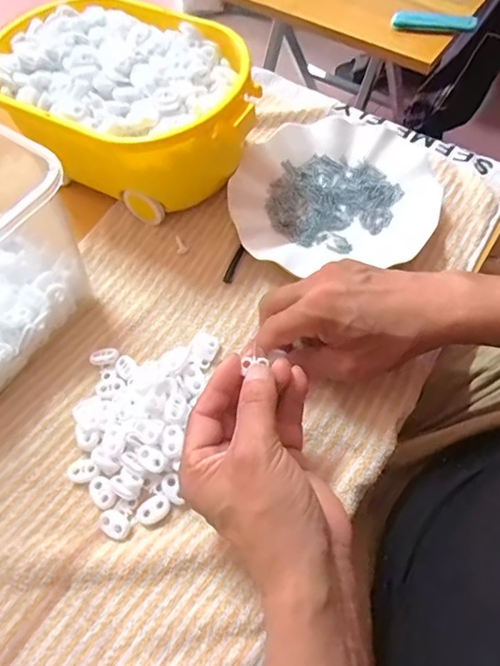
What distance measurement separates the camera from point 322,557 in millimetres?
242

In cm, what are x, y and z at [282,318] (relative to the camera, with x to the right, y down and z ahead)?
(2.2, -1.0, 32.2)

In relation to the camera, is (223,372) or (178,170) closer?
(223,372)

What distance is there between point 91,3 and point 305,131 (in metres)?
0.234

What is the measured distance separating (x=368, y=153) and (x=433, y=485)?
30.6cm

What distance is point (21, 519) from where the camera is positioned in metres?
0.337

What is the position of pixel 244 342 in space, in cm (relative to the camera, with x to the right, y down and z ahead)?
(-0.4, 0.7, 38.5)

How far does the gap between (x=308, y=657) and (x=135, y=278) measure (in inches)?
12.05

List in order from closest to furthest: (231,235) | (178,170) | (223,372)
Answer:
(223,372) < (178,170) < (231,235)

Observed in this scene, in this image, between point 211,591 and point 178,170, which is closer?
point 211,591

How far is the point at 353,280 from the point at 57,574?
27.2 centimetres

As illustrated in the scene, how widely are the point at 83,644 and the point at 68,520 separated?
7.4 cm

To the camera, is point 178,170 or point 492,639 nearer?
point 492,639

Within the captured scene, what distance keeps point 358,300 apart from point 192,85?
0.777ft

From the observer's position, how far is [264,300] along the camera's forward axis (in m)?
0.362

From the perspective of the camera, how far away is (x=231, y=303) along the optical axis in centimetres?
40.4

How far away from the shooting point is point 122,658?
29.7 centimetres

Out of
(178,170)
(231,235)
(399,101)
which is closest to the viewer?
(178,170)

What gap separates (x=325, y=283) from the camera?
315 mm

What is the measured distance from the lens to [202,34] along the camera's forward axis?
418mm

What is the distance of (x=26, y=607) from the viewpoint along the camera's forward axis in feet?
1.029

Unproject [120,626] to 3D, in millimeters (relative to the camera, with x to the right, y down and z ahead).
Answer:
(-80, 181, 304)

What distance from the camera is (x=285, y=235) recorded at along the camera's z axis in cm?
42.2
